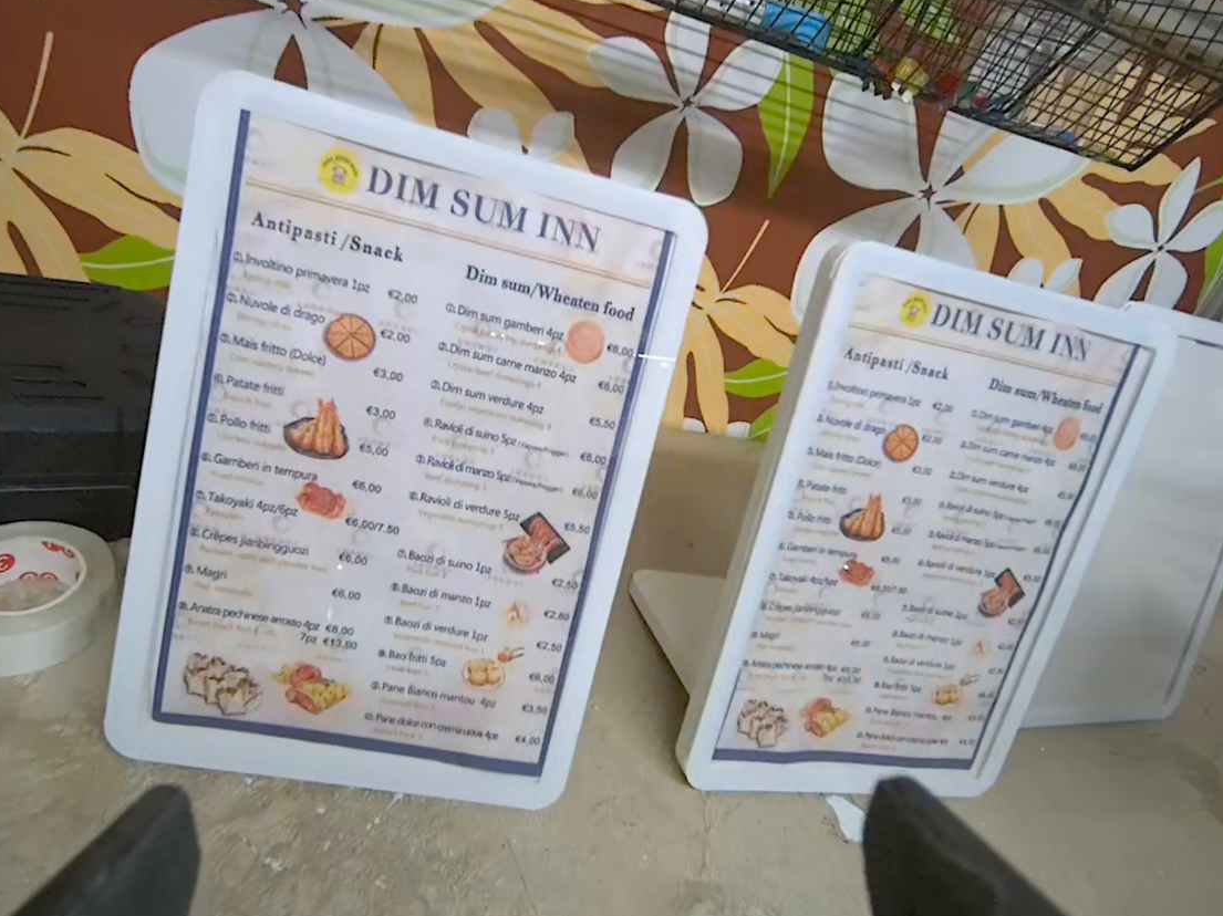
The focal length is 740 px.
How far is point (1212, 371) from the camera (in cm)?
39.4
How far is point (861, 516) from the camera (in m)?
0.301
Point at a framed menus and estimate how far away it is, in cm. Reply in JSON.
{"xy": [427, 306], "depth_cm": 25.0}
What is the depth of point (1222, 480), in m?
0.419
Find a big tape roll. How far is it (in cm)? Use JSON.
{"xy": [21, 587], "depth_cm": 30.6}
